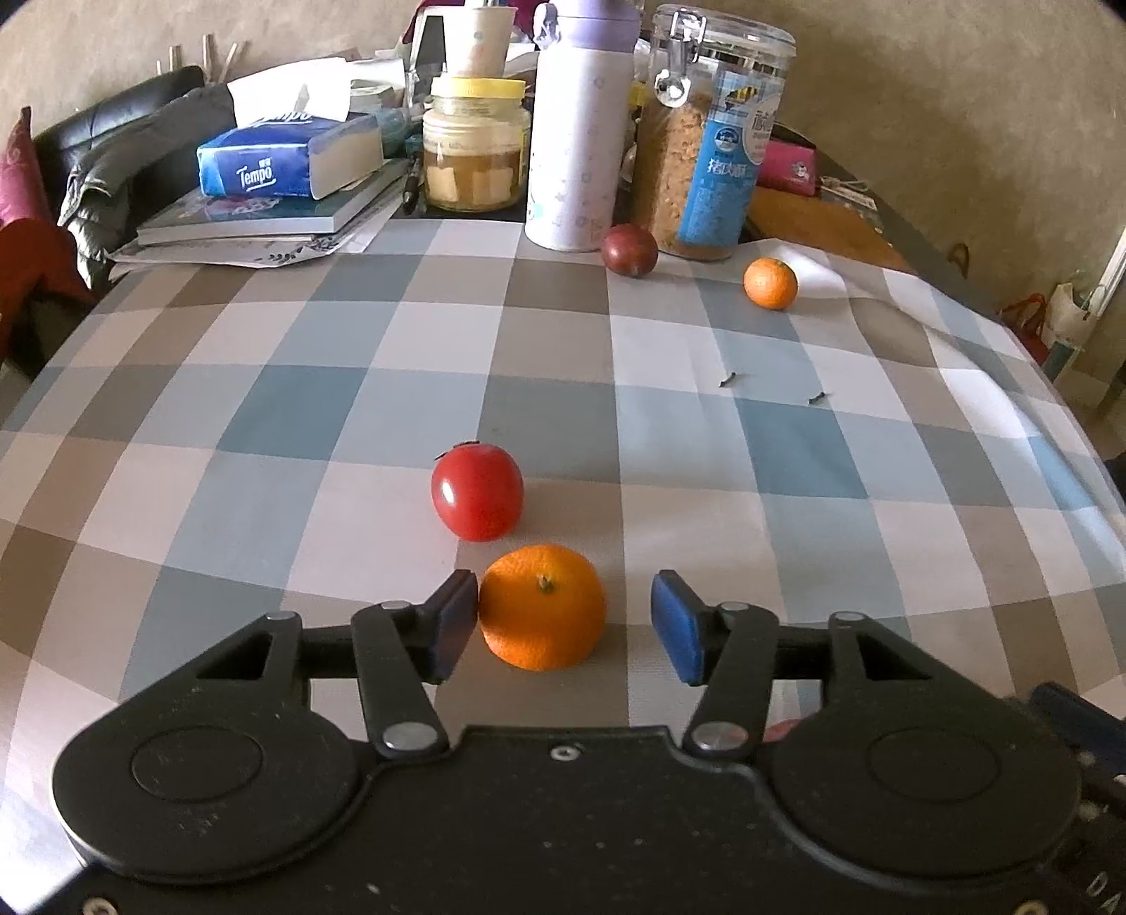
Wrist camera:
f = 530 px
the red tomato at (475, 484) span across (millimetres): 34
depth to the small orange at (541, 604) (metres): 0.14
